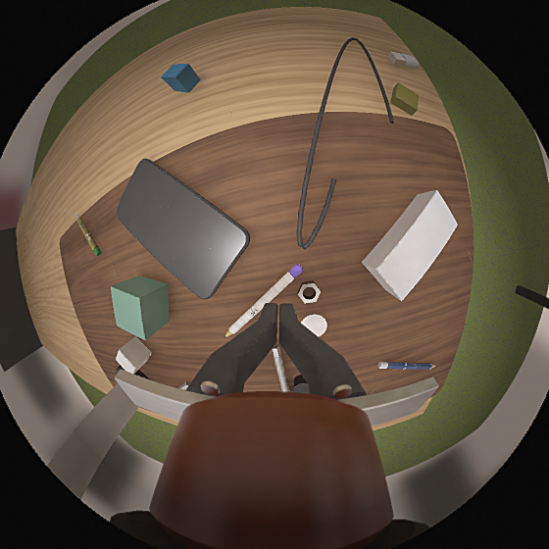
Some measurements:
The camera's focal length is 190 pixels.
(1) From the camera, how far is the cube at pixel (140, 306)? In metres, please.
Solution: 0.127
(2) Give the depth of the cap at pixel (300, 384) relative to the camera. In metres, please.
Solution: 0.163
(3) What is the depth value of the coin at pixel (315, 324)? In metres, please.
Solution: 0.159
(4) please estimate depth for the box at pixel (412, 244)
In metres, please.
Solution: 0.107
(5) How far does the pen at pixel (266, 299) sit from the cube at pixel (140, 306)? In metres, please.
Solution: 0.109
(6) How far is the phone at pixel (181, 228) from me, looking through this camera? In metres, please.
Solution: 0.144
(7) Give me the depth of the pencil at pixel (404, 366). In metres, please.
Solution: 0.157
